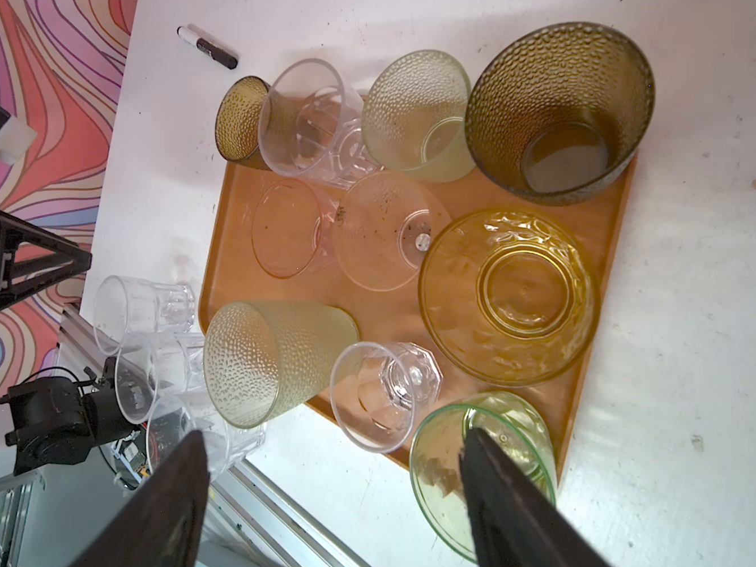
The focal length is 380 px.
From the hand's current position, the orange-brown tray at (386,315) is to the right.
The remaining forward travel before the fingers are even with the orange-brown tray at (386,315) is 20 centimetres.
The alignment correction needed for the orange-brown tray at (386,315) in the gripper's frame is 5 centimetres to the right and 12 centimetres down.
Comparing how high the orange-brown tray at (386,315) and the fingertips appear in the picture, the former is higher.
